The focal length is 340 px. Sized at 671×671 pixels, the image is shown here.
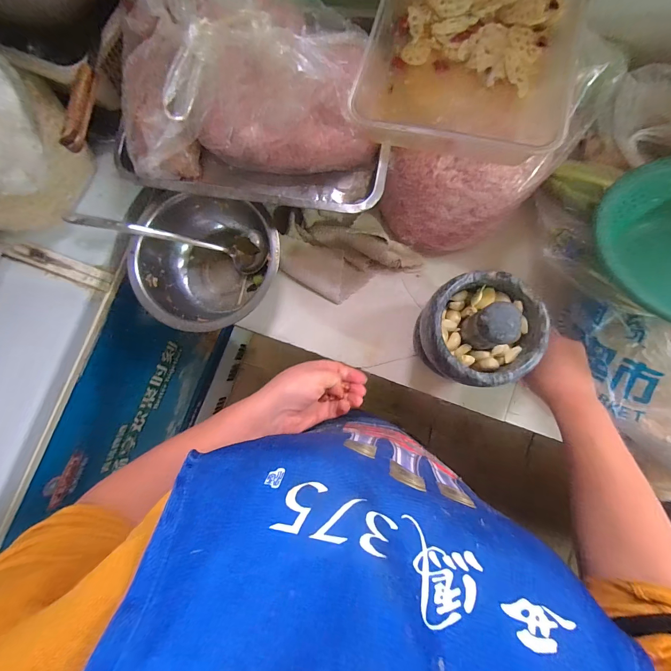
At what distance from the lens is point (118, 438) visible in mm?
740

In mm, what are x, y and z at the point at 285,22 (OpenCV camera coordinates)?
(-61, -376, 404)

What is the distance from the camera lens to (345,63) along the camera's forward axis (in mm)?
391

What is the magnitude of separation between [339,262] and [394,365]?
191mm

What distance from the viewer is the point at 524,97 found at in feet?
1.360

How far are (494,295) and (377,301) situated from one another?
6.92 inches

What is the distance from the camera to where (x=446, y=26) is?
0.428m

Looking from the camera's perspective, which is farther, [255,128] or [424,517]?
[255,128]

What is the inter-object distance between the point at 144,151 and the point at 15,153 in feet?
0.502

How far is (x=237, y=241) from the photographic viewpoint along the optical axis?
56.2 centimetres

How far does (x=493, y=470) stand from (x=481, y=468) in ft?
0.146

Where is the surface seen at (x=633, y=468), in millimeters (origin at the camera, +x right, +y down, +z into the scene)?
(300, 134, 338)

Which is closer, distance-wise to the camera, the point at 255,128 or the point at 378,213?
the point at 255,128

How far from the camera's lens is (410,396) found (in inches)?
55.35

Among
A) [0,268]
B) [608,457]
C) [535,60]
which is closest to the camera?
[608,457]

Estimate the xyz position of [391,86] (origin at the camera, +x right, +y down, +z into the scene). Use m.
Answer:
(0.072, -0.319, 0.431)

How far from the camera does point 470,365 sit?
1.389 ft

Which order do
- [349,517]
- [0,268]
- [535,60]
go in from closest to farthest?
[349,517], [535,60], [0,268]

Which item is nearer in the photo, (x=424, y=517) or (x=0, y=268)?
(x=424, y=517)

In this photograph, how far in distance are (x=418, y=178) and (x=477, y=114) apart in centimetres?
10.0

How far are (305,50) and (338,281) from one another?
29.4cm

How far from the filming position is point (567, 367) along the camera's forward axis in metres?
0.422

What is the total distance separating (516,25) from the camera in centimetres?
42.1
